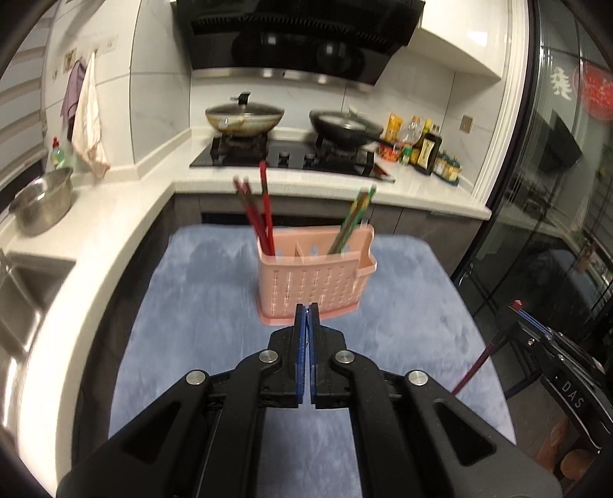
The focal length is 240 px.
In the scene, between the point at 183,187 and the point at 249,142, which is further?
the point at 249,142

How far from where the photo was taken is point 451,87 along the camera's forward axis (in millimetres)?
978

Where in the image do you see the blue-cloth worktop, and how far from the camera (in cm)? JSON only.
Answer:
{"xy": [191, 306], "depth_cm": 37.7}

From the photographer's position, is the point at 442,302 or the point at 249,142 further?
the point at 249,142

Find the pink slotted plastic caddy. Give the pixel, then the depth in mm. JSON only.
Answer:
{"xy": [312, 279], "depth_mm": 331}

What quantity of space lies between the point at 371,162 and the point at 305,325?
93.6cm

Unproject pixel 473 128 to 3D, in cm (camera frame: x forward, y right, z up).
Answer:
(90.0, 88.5, 64.1)

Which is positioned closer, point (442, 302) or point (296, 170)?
point (442, 302)

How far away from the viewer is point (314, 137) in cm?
113.2

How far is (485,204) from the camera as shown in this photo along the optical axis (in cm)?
91.5

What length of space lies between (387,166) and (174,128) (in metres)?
1.001

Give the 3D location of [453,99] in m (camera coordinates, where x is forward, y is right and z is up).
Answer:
(0.997, 0.875, 0.899)

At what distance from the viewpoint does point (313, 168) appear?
2.643 feet

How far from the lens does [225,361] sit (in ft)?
1.035

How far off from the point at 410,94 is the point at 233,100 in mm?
959

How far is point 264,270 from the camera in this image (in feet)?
1.002

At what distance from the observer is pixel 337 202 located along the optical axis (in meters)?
0.769

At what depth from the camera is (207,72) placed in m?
0.801

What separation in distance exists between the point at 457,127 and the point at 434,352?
1272 mm
